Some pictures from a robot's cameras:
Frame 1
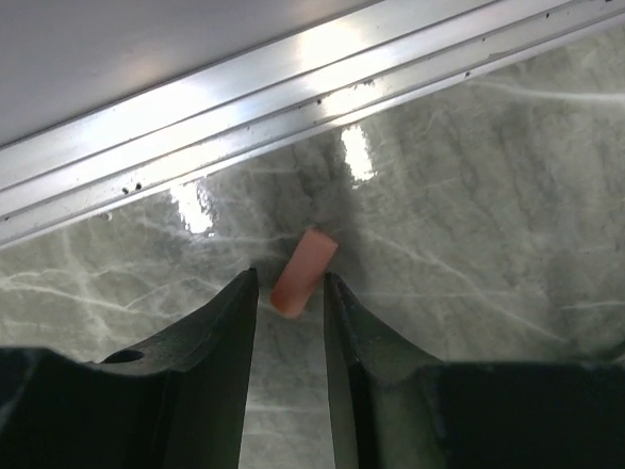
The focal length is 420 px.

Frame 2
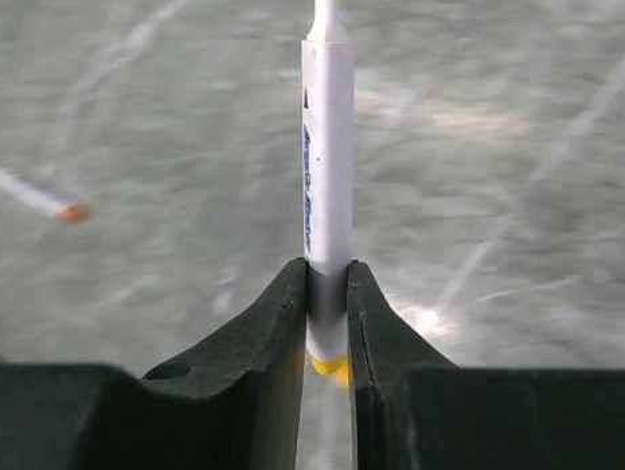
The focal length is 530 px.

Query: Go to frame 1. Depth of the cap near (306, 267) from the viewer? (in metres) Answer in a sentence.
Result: From where the picture was taken, the cap near (306, 267) is about 0.144 m away.
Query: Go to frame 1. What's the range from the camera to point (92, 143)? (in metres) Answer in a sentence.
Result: Measured from the camera, point (92, 143) is 0.144 m away.
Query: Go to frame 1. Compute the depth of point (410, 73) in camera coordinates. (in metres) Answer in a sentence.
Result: The camera sees point (410, 73) at a depth of 0.143 m.
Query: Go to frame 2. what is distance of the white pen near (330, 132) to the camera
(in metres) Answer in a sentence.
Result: The scene depth at the white pen near (330, 132) is 0.125 m.
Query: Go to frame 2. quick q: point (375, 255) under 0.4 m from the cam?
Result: Yes
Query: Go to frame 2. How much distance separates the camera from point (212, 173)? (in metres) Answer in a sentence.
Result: Measured from the camera, point (212, 173) is 0.318 m away.
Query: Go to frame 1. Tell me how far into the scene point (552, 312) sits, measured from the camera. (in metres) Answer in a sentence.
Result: Point (552, 312) is at a depth of 0.160 m.
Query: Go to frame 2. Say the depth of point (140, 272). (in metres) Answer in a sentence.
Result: Point (140, 272) has a depth from the camera of 0.348 m.
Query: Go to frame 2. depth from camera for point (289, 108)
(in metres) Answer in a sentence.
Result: As far as I can tell, point (289, 108) is 0.290 m from the camera.
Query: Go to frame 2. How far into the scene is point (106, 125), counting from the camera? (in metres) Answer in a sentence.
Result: The distance from the camera to point (106, 125) is 0.363 m.
